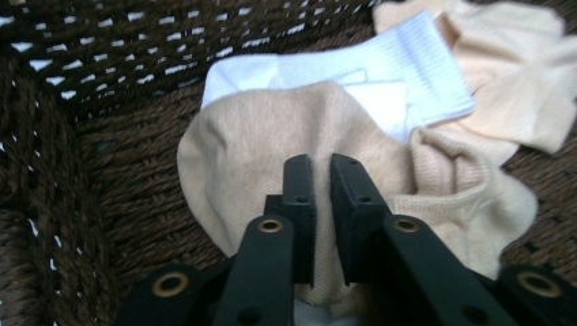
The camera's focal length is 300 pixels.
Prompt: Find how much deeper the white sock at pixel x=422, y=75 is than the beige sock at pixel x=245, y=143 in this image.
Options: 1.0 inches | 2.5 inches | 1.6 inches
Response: 2.5 inches

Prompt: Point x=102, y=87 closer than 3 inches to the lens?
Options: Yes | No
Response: No

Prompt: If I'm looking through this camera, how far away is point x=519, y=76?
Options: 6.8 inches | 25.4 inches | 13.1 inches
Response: 6.8 inches

